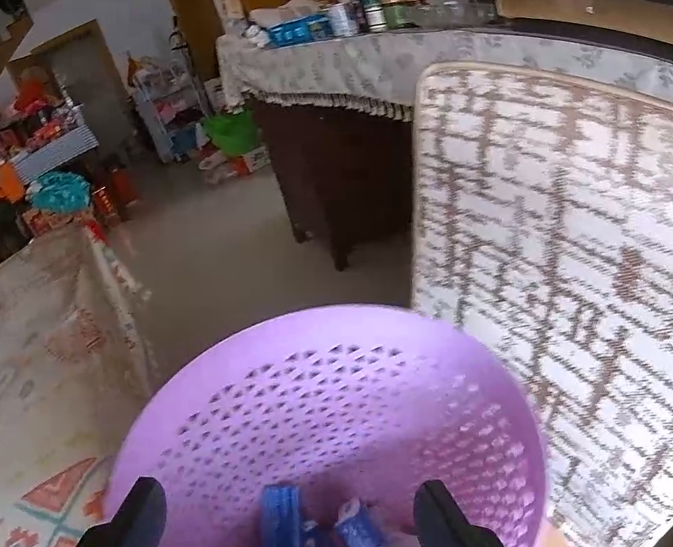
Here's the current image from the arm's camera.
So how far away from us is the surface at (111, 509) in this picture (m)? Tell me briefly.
Close to 0.155 m.
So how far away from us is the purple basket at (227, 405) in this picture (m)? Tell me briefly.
Close to 0.254 m.
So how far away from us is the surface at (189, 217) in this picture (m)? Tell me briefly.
Close to 2.556 m.
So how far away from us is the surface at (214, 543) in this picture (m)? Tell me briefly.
Close to 0.224 m.
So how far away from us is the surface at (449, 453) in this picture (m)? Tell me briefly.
Close to 0.262 m.
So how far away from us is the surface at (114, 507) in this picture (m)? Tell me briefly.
Close to 0.158 m.
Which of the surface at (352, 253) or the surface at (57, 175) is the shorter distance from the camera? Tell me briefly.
The surface at (352, 253) is in front.
